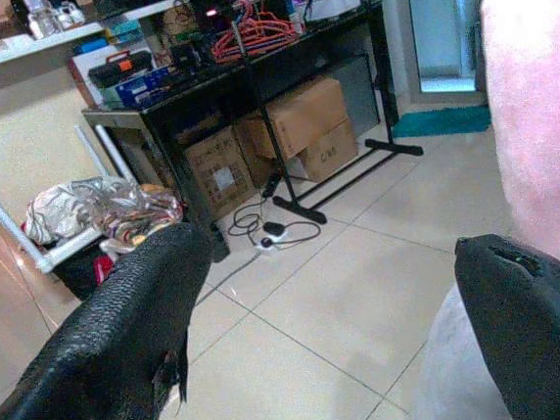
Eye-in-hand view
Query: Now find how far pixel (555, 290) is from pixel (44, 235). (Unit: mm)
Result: 1793 mm
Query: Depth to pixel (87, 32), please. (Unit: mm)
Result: 1607 mm
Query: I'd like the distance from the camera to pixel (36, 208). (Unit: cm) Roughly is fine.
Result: 158 cm
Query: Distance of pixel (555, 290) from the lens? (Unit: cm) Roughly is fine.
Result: 7 cm
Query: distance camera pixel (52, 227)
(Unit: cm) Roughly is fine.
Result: 159 cm
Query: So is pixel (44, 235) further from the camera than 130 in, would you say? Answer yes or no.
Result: no
